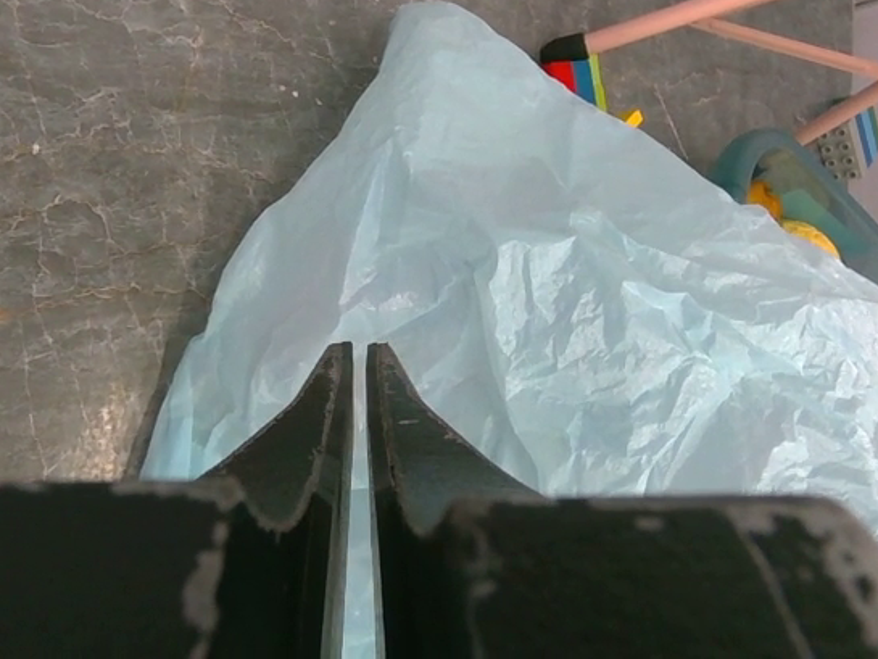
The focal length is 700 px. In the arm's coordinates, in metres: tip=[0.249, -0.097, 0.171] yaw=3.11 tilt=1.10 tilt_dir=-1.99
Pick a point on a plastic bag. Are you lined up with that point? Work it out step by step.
Plastic bag: at (645, 345)
Going straight down, the gripper lands at: (119, 350)
Offset right in the image ≈ 0.123 m
Offset up in the image ≈ 0.002 m
Image right, in the arm's axes = (cos(yaw), sin(yaw)) = (cos(3.11), sin(3.11)) = (-1.000, 0.032)
Image up, in the arm's axes = (-sin(yaw), cos(yaw)) = (-0.032, -1.000)
Move = offset right × image right + offset up × image up = 0.123 × (-1.000, 0.032) + 0.002 × (-0.032, -1.000) = (-0.123, 0.002) m
New position = tip + move = (0.249, -0.097) + (-0.123, 0.002) = (0.126, -0.095) m
Distance to move = √((-0.123)² + 0.002²) = 0.123 m
Lined up (within 0.02 m)? 0.123 ≥ 0.02, so no
